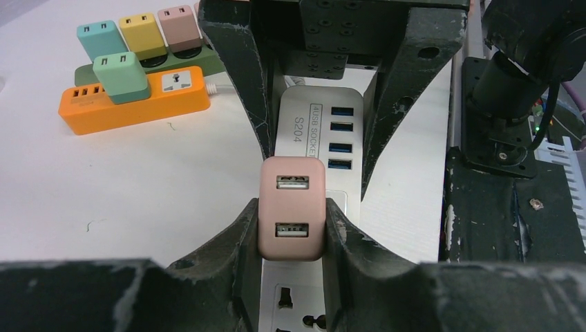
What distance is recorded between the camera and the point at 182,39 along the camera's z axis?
1.228 ft

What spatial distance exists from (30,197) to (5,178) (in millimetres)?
44

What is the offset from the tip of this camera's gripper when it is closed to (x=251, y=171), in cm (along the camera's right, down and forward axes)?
(-4.5, -1.4, 16.0)

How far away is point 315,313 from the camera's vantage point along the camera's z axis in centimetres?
14.8

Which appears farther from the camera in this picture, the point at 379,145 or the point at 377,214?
the point at 377,214

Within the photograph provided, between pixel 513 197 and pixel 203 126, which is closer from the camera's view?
pixel 513 197

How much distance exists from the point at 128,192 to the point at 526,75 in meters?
0.41

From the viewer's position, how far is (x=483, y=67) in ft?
1.29

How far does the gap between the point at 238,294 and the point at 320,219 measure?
1.97 inches

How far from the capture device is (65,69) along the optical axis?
415 millimetres

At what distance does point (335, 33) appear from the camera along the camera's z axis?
13.1 centimetres

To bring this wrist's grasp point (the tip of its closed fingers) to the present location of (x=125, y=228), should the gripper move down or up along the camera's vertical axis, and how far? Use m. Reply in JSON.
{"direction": "down", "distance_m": 0.038}

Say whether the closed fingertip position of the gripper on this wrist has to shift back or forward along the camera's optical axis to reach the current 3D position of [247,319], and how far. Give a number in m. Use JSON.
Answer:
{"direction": "back", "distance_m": 0.071}

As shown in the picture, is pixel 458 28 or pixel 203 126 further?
pixel 203 126

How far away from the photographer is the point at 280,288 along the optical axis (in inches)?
5.97

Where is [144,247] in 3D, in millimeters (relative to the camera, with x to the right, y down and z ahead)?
(-135, 70, 261)

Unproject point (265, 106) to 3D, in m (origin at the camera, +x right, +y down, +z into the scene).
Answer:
(-0.016, -0.030, 0.151)

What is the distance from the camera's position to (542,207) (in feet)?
0.92

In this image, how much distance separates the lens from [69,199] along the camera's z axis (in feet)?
0.95

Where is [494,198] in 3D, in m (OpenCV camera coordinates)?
(0.192, 0.030, 0.289)

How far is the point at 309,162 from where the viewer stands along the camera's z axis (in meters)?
0.12

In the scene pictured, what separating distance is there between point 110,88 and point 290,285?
0.938 feet

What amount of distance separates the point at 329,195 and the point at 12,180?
0.34 metres

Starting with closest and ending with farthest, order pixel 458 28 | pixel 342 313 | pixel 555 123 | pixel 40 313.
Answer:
pixel 40 313
pixel 342 313
pixel 458 28
pixel 555 123

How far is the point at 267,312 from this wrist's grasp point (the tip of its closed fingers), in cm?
5.6

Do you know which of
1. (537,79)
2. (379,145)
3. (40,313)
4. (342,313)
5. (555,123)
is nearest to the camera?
(40,313)

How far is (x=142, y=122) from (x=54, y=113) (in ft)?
0.38
